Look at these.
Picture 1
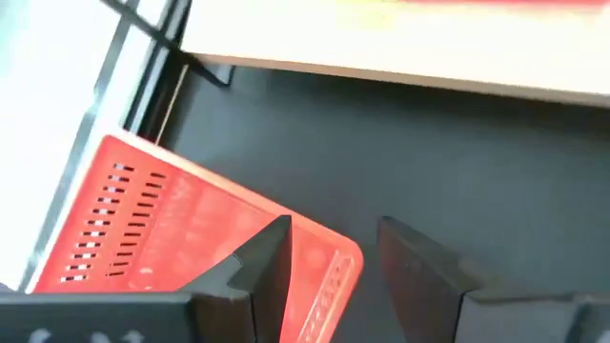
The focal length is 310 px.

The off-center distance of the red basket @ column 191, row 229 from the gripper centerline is 0.088 m to the left.
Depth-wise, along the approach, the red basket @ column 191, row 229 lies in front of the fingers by 0.083 m.
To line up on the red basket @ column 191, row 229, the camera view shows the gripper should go down.
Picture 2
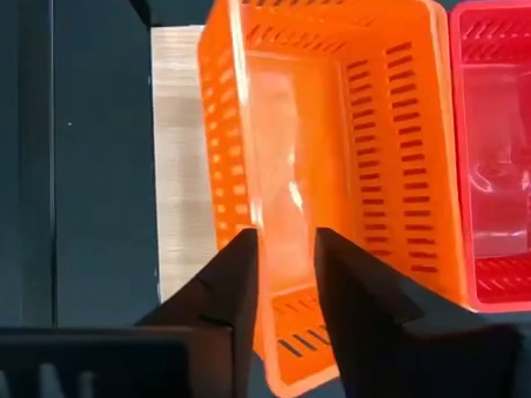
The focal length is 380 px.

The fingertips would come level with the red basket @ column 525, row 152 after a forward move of 0.159 m.
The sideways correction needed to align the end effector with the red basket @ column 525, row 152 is 0.177 m to the right.
